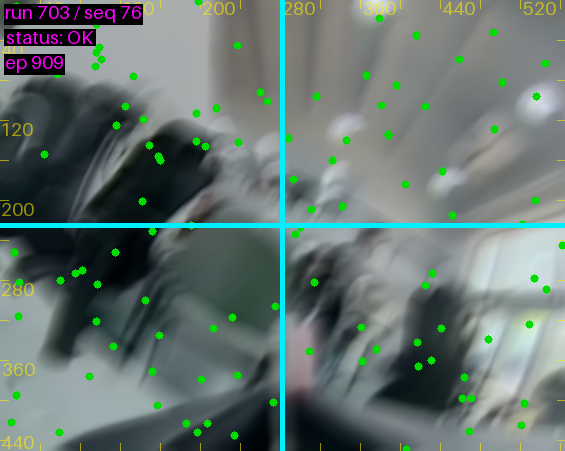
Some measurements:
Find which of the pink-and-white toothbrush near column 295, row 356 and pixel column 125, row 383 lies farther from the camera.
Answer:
pixel column 125, row 383
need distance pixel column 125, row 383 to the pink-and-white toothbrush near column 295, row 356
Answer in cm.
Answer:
26.5 centimeters
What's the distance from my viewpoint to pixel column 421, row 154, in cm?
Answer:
570.7 centimeters
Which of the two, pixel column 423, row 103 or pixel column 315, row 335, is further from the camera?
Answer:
pixel column 423, row 103
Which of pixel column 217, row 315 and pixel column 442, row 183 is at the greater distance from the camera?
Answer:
pixel column 442, row 183
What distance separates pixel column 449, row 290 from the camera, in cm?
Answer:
90.6 centimeters
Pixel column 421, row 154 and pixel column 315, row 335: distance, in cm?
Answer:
715.6 centimeters
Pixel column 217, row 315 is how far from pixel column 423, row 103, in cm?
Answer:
622.3 centimeters
